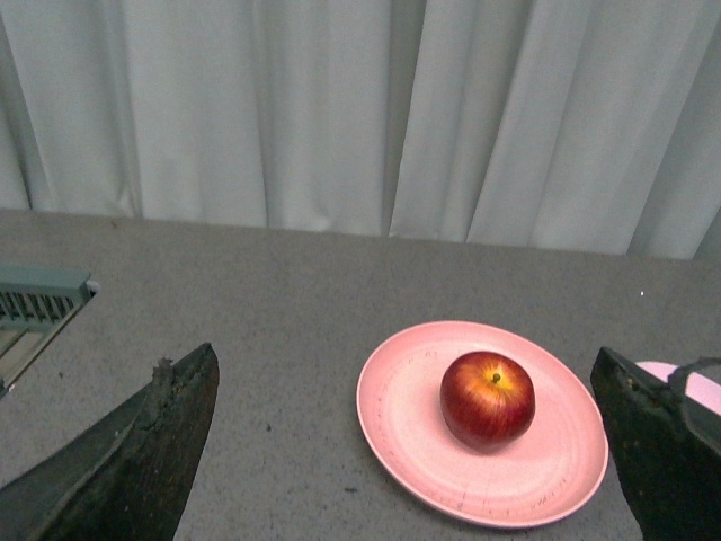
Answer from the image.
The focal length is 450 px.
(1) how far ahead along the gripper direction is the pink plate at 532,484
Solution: Roughly 158 millimetres ahead of the tips.
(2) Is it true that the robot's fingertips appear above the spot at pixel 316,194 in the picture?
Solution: Nope.
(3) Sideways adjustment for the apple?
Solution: Just about 95 millimetres right.
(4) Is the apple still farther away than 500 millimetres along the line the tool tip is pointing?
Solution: Nope
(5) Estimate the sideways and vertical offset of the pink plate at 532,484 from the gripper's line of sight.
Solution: Correction is 135 millimetres right and 270 millimetres down.
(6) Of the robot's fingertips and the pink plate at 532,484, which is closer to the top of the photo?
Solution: The robot's fingertips are nearer the top of the photo than the pink plate at 532,484.
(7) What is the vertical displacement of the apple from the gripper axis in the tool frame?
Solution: Nudge it 197 millimetres down.
